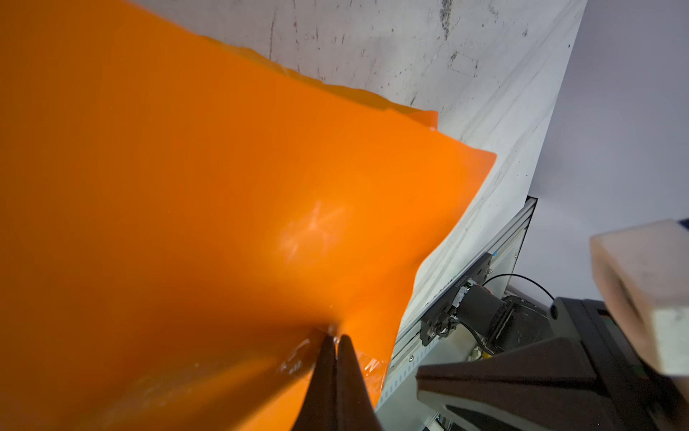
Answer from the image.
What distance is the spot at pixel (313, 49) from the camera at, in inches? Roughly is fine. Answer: 5 inches
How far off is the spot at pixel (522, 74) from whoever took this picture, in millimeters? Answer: 294 millimeters
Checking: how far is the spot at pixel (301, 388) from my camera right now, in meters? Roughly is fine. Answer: 0.09 meters
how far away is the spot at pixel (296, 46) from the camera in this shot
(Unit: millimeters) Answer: 123 millimeters
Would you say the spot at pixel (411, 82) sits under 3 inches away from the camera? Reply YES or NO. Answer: NO
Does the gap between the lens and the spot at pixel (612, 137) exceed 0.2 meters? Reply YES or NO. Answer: YES
